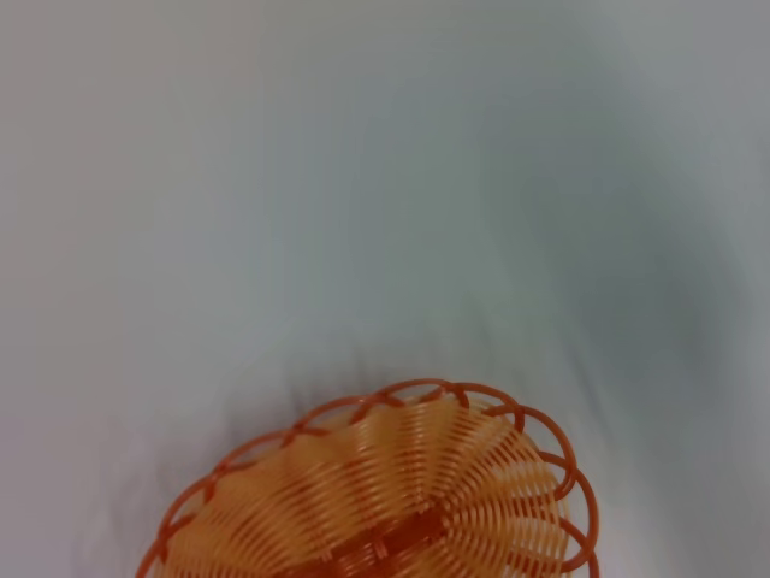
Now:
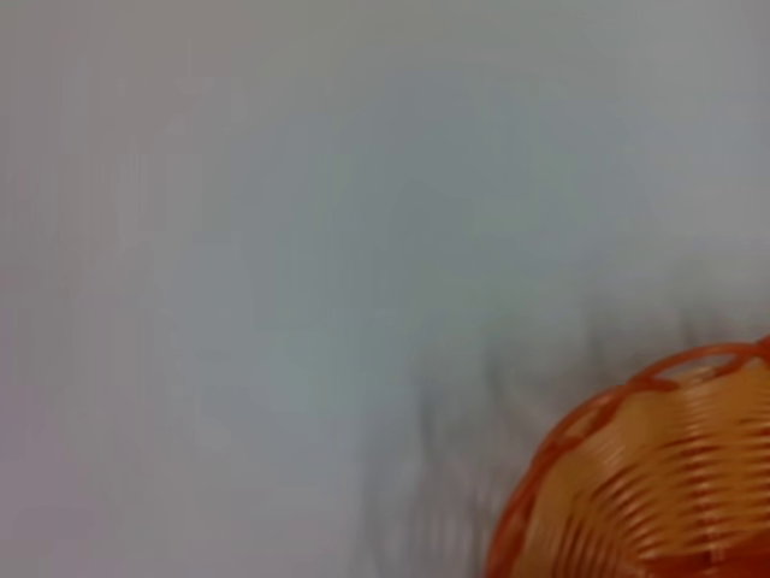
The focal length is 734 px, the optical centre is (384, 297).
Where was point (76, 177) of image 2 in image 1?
out of view
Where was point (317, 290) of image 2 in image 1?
[47, 429]
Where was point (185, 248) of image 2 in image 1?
out of view
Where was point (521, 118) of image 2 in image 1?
[178, 264]
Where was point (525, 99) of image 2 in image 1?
[178, 249]
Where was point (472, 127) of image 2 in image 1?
[141, 280]
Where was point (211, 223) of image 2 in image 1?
out of view
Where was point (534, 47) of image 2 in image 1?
[179, 208]
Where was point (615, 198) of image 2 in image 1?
[258, 306]
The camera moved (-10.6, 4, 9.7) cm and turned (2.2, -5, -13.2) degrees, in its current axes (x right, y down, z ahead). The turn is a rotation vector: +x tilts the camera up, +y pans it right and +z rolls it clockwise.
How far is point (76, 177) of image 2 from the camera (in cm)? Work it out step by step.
Same point in image 1: out of view, so can't triangulate
Depth by eye ≈ 23.6 cm
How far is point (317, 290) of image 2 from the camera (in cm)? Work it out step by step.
Same point in image 1: (47, 429)
Lens distortion: small
With the camera's turn undone = (47, 429) rotated by (-2.2, 5, 13.2) degrees = (96, 382)
Disparity in x = 96 - 317 = -221 px
Pixels from centre = 96 - 384 = -288 px
Depth = (focal length * move right - pixels from centre * move ahead) / disparity = (734 * (-10.6) - (-288) * 9.7) / (-221) = (-7780.4 - (-2793.6)) / (-221) = -4986.8 / (-221) = 22.6 cm
